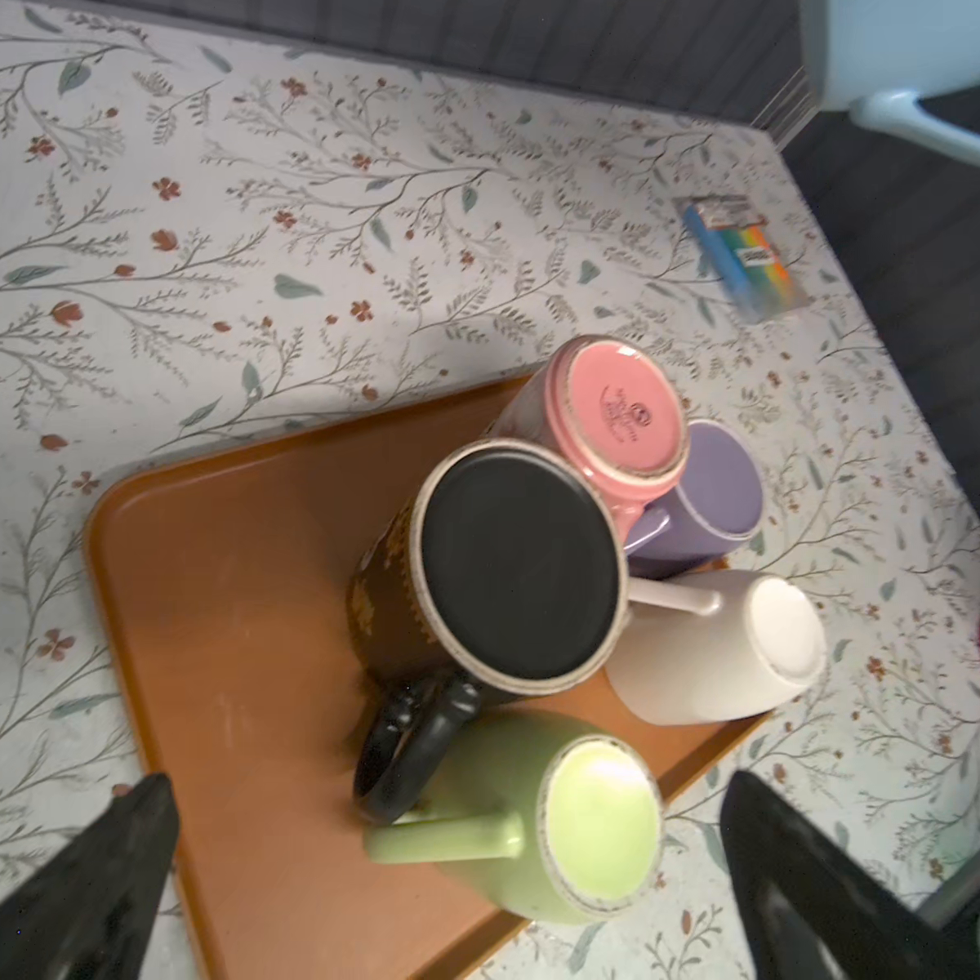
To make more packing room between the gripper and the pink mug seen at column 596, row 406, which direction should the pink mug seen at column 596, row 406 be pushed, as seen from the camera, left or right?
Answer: Right.
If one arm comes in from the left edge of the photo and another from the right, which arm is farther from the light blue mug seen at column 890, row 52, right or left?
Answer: Left.
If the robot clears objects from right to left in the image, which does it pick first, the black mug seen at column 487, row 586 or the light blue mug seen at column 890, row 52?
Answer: The light blue mug.
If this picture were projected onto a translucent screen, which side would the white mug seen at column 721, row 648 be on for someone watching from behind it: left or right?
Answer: Left.
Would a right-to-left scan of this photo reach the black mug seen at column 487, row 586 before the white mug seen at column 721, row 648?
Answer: No.
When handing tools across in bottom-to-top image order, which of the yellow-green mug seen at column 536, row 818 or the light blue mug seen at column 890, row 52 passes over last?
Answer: The light blue mug.
